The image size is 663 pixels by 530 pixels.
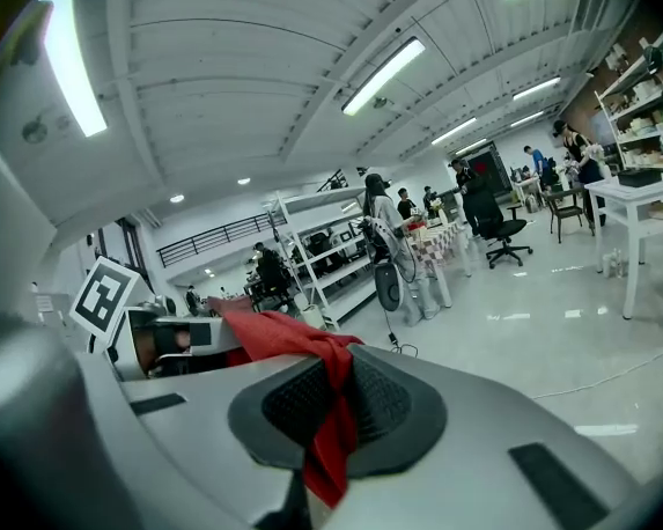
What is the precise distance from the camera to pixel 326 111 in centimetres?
197.8

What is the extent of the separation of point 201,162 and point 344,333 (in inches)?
117.59

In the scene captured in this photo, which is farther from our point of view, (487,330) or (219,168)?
(219,168)

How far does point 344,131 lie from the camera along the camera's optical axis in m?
2.613

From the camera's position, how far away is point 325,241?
3.044 metres

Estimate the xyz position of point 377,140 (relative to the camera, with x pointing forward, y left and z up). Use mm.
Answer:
(3086, -925, 2594)

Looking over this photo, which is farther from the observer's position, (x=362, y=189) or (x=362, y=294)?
(x=362, y=189)

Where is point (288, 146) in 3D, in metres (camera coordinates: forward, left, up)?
(2.349, 0.680, 1.810)

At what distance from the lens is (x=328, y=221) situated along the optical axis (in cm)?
240.7

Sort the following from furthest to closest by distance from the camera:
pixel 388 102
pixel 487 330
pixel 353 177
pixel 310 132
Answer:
pixel 353 177 → pixel 310 132 → pixel 388 102 → pixel 487 330

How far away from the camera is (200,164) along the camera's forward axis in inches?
76.57

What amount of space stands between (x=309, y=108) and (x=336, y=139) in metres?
1.181

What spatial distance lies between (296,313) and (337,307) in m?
0.724

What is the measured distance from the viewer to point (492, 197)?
168.9cm

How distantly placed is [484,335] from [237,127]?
3261 millimetres

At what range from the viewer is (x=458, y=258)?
2519mm

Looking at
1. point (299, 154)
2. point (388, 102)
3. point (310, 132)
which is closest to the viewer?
point (388, 102)

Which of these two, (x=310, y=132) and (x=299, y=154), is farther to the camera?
(x=299, y=154)

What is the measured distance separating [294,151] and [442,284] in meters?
2.726

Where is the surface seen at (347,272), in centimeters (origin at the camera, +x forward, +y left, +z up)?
(247.6, -23.0, -10.8)

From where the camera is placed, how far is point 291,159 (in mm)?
2794

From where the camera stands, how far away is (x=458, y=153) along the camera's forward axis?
4207mm

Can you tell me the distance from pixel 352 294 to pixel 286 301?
1395mm
